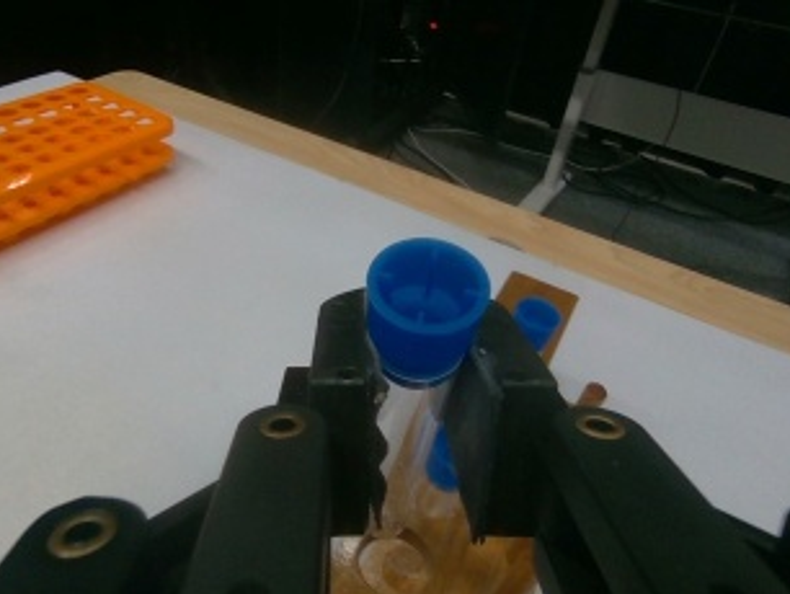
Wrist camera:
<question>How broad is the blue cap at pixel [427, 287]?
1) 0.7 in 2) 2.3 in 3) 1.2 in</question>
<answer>1</answer>
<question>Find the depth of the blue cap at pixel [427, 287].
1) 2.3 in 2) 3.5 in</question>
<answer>2</answer>
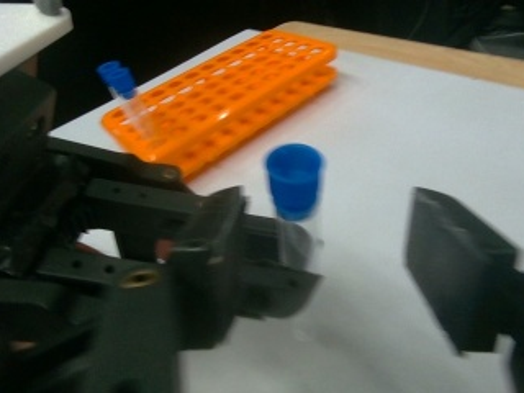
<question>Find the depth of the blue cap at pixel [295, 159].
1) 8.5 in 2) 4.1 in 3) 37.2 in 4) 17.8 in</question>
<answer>2</answer>
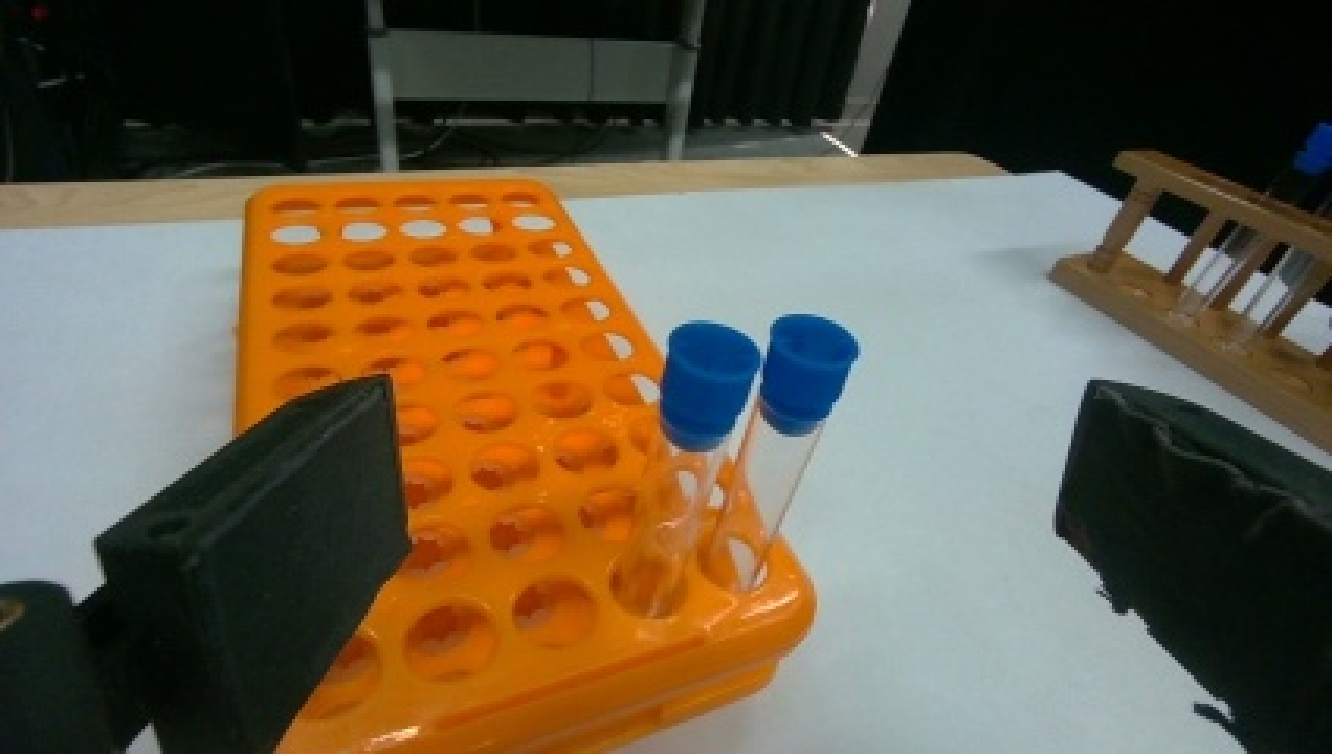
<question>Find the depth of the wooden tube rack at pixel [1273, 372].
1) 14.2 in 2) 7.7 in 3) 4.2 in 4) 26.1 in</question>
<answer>1</answer>
